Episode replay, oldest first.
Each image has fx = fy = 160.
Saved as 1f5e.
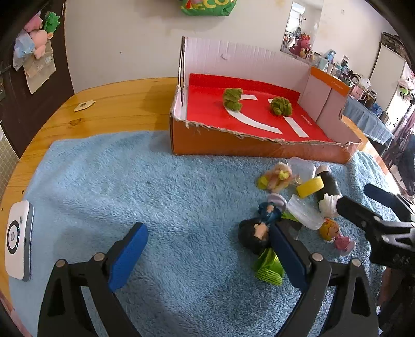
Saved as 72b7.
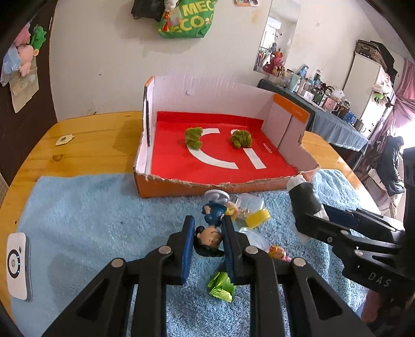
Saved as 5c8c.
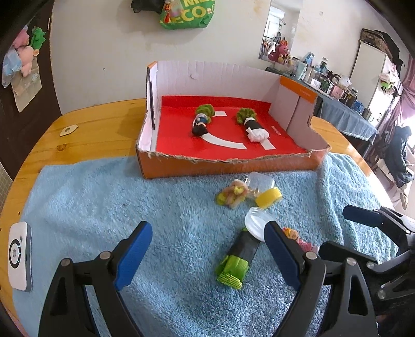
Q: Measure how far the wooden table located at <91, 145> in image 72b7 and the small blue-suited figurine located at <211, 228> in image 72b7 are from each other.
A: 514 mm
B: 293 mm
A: B
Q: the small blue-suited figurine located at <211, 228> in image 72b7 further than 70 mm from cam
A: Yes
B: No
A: A
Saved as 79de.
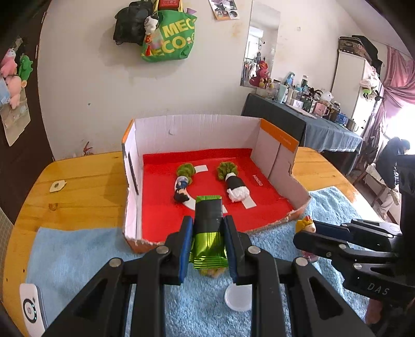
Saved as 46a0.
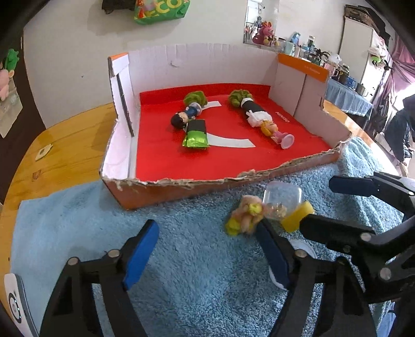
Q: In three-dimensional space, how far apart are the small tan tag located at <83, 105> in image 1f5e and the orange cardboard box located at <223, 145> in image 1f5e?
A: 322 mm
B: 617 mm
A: A
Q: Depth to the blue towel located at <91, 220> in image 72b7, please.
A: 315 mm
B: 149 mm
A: B
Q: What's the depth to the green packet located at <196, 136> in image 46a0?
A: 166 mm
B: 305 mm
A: A
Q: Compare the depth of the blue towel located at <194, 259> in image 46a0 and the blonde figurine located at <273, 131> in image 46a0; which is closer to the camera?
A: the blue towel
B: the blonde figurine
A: A
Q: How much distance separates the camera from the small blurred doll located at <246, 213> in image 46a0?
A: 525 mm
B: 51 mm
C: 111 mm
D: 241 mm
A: C
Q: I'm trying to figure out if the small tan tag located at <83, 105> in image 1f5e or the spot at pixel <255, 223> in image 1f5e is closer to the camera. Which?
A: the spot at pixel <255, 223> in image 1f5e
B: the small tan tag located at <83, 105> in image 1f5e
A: A
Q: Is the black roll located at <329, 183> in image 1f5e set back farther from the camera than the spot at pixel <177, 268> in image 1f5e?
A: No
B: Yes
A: B
